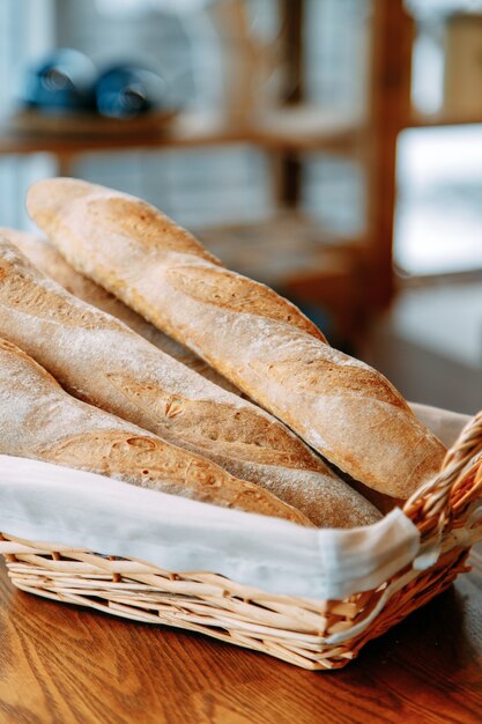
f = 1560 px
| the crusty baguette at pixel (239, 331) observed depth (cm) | 113.7 |
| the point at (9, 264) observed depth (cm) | 117.3 |
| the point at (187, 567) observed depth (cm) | 95.6 |
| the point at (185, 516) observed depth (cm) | 94.4 |
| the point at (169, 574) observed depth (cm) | 97.4 |
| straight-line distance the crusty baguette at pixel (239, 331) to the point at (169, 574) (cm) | 22.9 |
